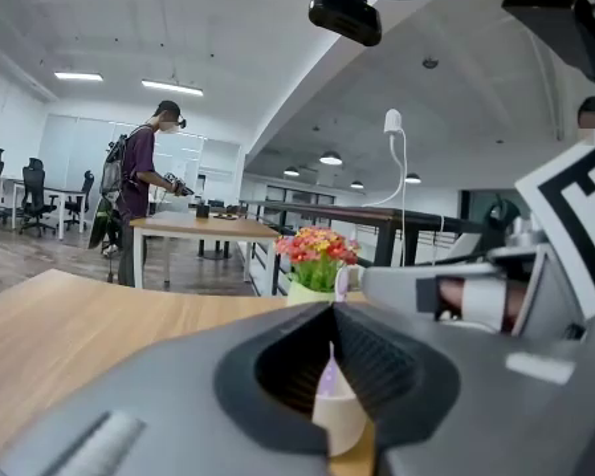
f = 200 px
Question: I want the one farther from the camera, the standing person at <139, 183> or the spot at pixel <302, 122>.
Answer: the spot at pixel <302, 122>

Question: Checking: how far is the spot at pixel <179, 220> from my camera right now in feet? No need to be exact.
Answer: 5ft

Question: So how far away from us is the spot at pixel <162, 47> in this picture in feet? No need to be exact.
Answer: 8ft

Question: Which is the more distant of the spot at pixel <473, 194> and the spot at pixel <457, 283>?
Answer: the spot at pixel <473, 194>

